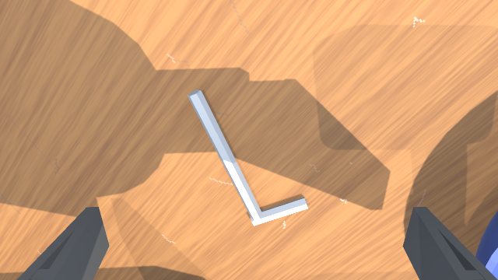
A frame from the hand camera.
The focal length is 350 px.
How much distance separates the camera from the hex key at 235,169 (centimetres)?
approximately 11.1 centimetres
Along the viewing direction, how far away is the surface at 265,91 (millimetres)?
approximately 103 millimetres
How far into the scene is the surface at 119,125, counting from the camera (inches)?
approximately 4.2 inches
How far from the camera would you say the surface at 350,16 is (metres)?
approximately 0.093 metres
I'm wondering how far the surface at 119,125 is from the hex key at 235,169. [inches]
approximately 1.5 inches
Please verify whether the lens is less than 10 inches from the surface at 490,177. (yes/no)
yes
